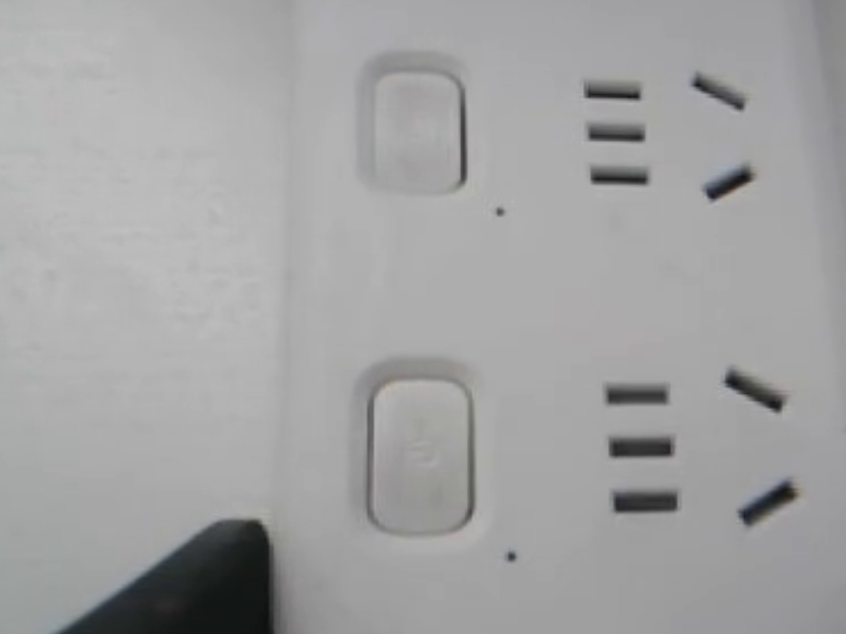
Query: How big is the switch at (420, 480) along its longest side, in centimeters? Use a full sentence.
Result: The object referred to as the switch at (420, 480) is roughly 1.7cm long.
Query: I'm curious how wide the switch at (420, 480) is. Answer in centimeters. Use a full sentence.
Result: The real-world width of the switch at (420, 480) is close to 1.0cm.
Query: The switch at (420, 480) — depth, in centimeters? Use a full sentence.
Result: Along the camera's viewing axis, the switch at (420, 480) is 11.8cm out.
